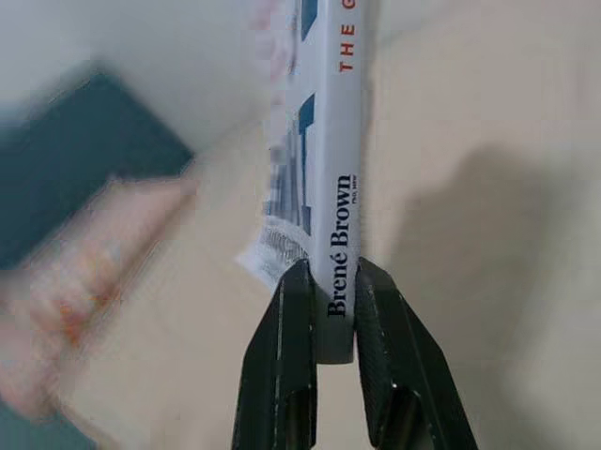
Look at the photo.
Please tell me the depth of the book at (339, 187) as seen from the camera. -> Roughly 0.087 m.
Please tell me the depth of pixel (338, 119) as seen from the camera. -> Roughly 0.086 m.
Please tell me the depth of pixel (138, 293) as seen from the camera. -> Roughly 0.831 m.
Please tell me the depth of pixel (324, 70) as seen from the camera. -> Roughly 0.086 m.
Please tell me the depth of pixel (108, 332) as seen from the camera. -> Roughly 0.820 m.
